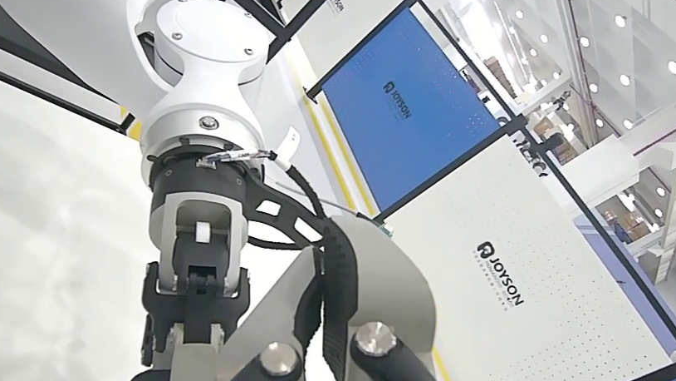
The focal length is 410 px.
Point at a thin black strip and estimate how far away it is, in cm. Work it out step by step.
Position in the image: (516, 122)
Opposite edges: (380, 212), (527, 119)
Size in pixels = √((527 − 380)² + (212 − 119)²) = 174 px
Real size ≈ 62.2 cm
Depth = focal length × real size ÷ size in pixels = 410 × 62.2 ÷ 174 = 146.6 cm
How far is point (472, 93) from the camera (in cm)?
155.3
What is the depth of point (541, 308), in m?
1.253
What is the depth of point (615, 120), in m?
3.746
